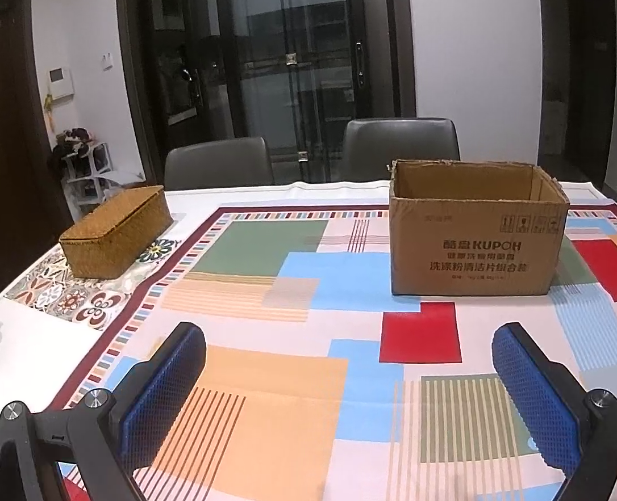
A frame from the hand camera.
nearer the camera, the open brown cardboard box at (475, 238) or the woven lidded basket at (117, 232): The open brown cardboard box.
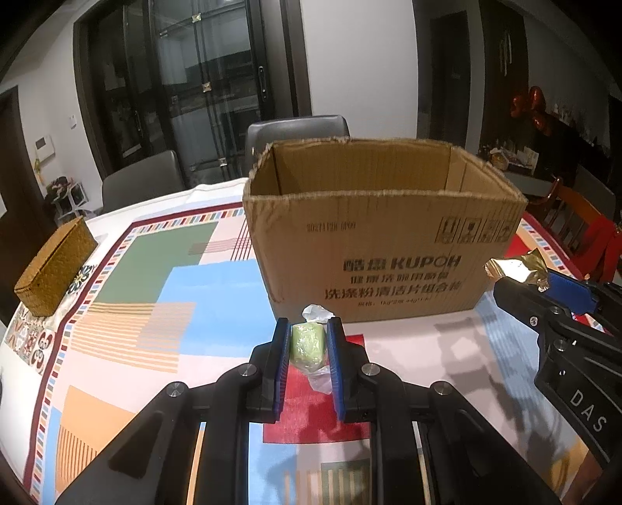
nearer the camera, the open brown cardboard box at (383, 233) or point (346, 157): The open brown cardboard box at (383, 233).
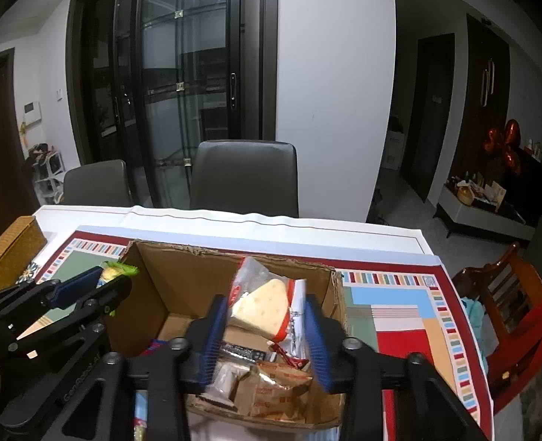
nearer the camera, point (326, 174) or the box at (187, 276): The box at (187, 276).
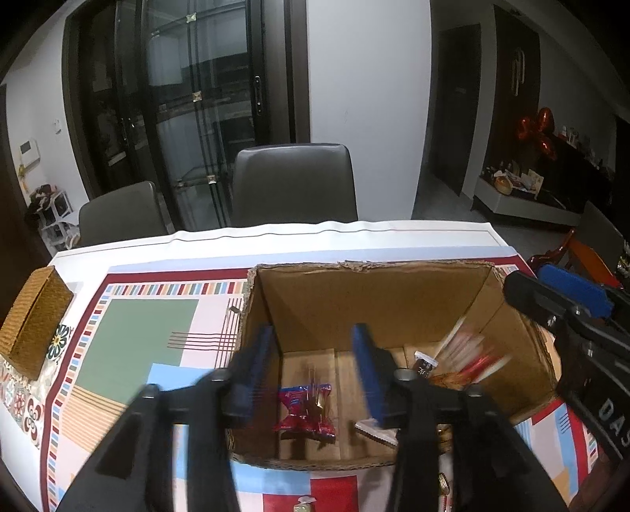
nearer the camera, point (339, 381) or the open cardboard box at (365, 299): The open cardboard box at (365, 299).
